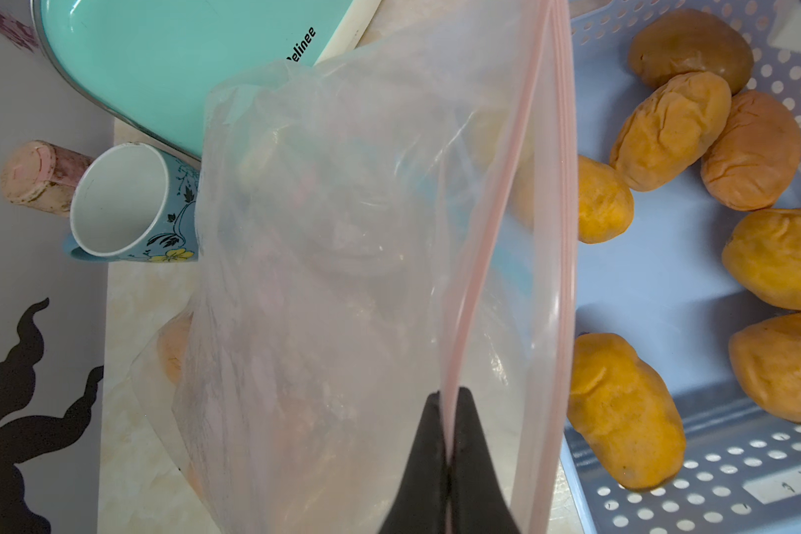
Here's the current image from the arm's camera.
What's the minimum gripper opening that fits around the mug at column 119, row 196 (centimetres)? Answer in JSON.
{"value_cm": 8.5}

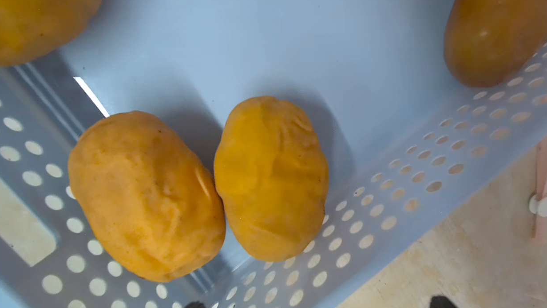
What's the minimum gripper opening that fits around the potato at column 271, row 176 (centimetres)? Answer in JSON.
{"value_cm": 6.1}

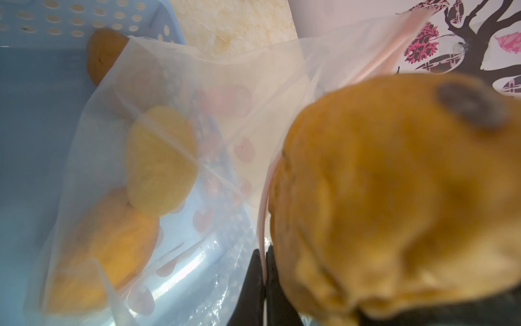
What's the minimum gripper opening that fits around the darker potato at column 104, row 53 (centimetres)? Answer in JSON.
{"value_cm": 2.7}

